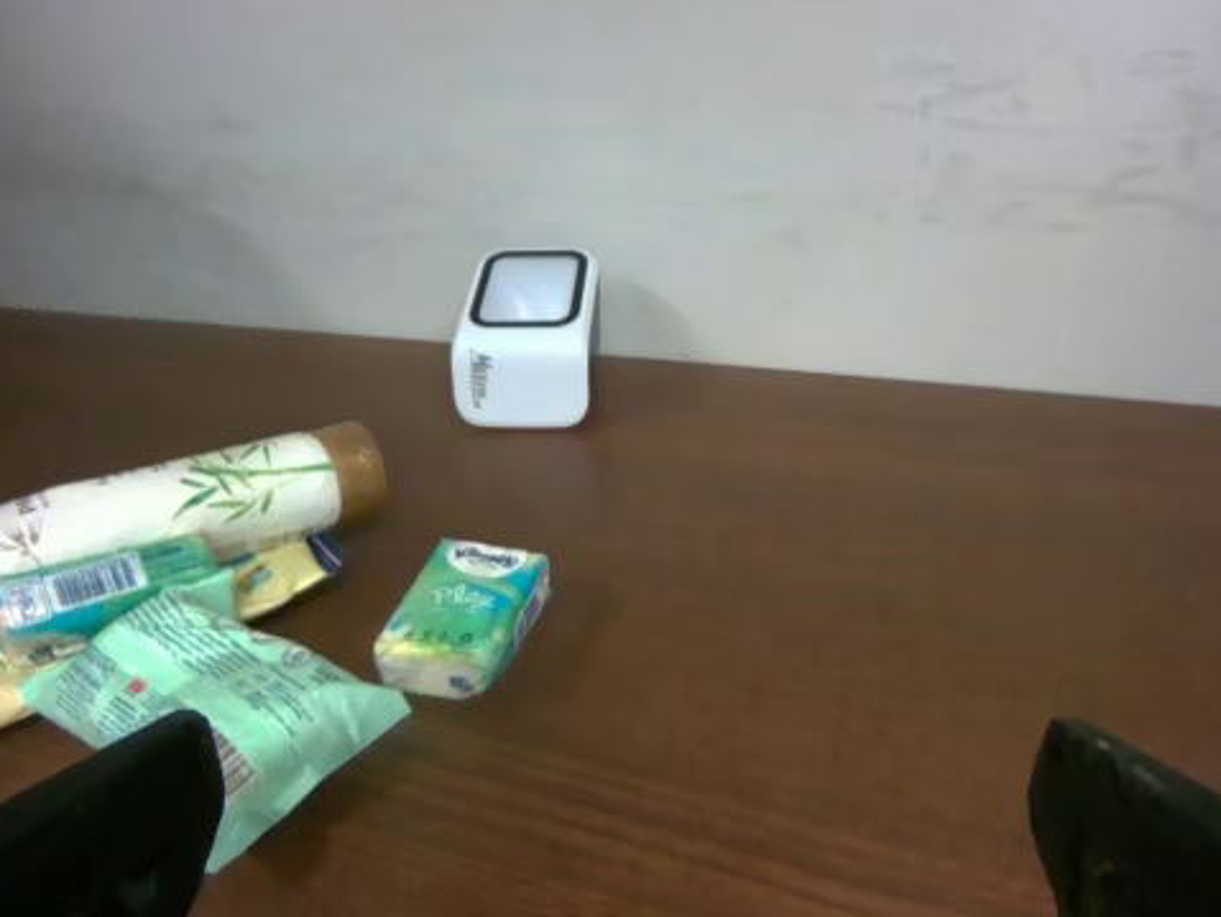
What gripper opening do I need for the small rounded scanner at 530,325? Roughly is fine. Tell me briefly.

I'd estimate 0.09 m.

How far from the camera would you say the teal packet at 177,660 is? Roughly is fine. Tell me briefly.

I'd say 0.30 m.

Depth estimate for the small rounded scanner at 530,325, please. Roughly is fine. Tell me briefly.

The small rounded scanner at 530,325 sits about 0.54 m away.

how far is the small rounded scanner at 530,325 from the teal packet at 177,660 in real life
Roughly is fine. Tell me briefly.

It's about 0.30 m.

